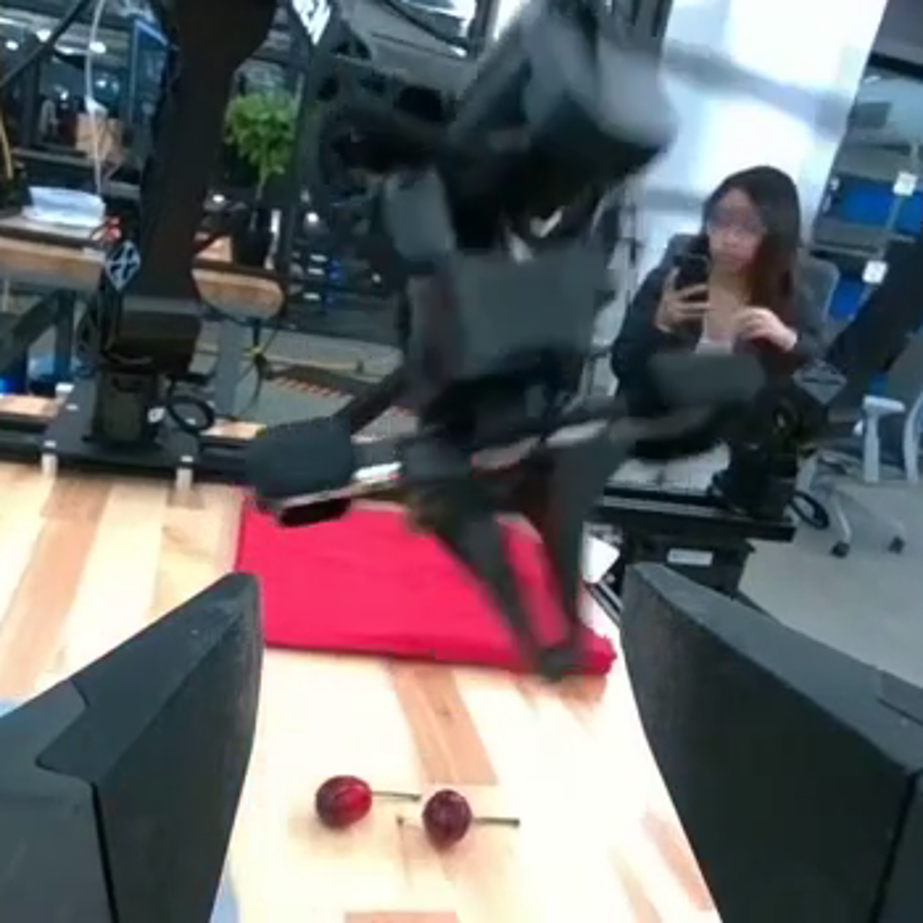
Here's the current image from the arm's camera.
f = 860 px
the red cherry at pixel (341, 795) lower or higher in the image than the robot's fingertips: Lower
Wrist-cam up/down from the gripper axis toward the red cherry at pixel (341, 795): Down
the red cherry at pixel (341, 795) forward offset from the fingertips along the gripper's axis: 19.8 centimeters
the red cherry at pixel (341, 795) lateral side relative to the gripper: Left
